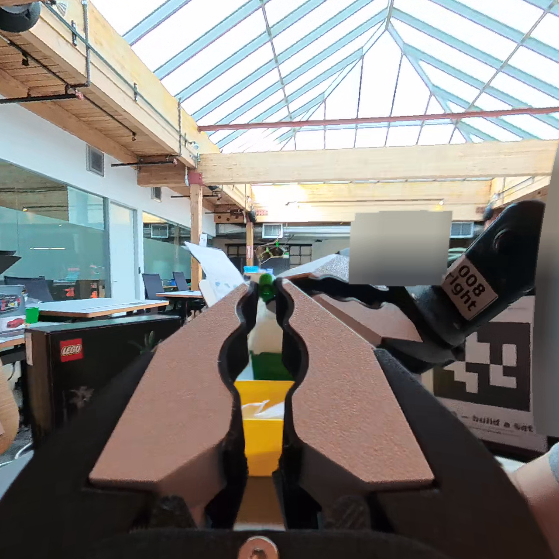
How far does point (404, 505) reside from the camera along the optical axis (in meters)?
0.057

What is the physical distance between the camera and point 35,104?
483.9 centimetres

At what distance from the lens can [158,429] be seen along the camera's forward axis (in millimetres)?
70

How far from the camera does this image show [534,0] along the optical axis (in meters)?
4.940

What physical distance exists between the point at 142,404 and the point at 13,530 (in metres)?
0.030

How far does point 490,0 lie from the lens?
5064mm

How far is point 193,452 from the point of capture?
0.065 m

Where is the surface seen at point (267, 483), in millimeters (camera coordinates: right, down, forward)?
(-20, 330, 524)

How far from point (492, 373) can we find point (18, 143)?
5.769 metres

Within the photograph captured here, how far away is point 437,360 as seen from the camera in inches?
8.07

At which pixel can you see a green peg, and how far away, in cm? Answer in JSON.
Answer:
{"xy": [265, 283], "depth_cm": 14.1}

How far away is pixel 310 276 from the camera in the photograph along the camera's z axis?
0.179 metres

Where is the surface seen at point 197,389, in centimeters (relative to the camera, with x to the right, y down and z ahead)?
(-2.0, 2.7, 8.0)
